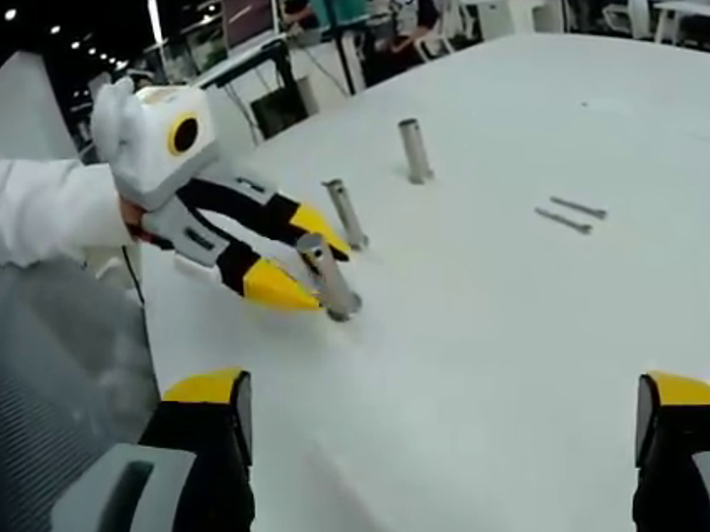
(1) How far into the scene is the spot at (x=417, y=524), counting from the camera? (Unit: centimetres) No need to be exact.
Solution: 14 centimetres
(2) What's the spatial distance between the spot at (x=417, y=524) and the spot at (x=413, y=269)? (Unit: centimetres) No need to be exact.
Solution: 18 centimetres
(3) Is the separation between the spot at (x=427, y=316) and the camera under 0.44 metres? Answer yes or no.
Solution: Yes
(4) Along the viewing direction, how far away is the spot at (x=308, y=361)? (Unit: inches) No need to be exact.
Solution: 9 inches
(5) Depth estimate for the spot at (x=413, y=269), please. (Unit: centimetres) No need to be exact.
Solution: 26 centimetres
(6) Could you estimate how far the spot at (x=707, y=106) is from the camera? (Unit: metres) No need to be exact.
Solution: 0.27 metres
